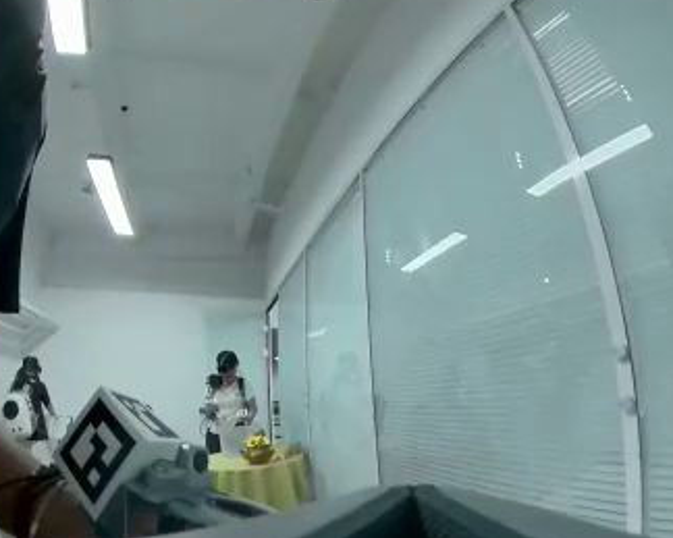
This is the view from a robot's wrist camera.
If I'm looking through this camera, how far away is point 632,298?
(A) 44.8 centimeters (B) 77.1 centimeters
A
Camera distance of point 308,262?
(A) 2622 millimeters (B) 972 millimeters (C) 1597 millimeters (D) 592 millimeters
A
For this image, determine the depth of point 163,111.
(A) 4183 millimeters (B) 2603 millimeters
B
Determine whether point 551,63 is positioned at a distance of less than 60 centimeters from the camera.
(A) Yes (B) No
B
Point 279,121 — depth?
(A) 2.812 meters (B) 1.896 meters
A
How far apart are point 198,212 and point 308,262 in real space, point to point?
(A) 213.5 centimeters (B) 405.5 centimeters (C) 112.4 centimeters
A
